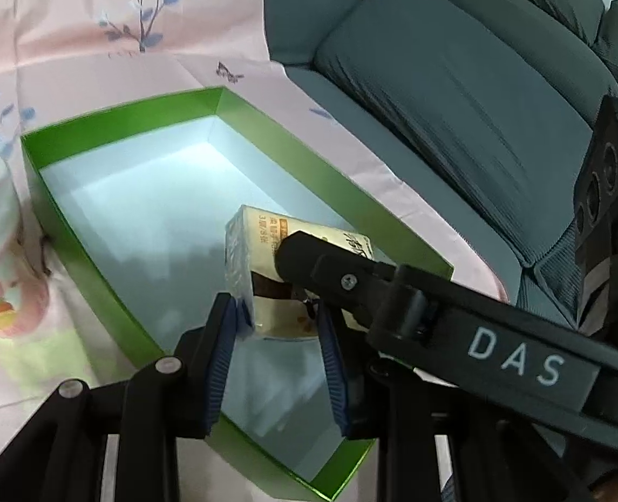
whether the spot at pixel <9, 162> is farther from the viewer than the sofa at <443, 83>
No.
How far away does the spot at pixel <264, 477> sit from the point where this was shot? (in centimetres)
Roughly 13.3 centimetres.
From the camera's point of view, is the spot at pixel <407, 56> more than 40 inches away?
No.
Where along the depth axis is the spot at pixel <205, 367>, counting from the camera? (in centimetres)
Roughly 7.9 centimetres.
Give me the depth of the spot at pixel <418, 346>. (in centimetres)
Roughly 6.9 centimetres.
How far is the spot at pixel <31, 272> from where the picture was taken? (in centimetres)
Roughly 13.8 centimetres.
